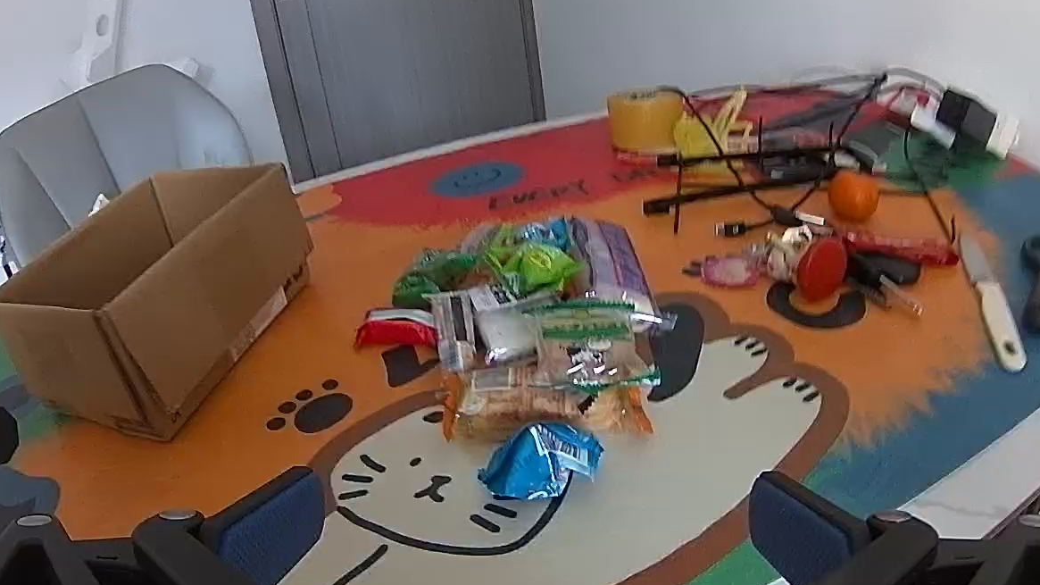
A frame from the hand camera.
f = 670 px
- In top-left-origin pixel coordinates, is the y of the yellow tape roll minus the y of the blue packet seen at x=543, y=460 positive or negative?
- Negative.
- Of the statements the blue packet seen at x=543, y=460 is nearer or the yellow tape roll is nearer, regarding closeness to the lens, which one holds?
- The blue packet is nearer.
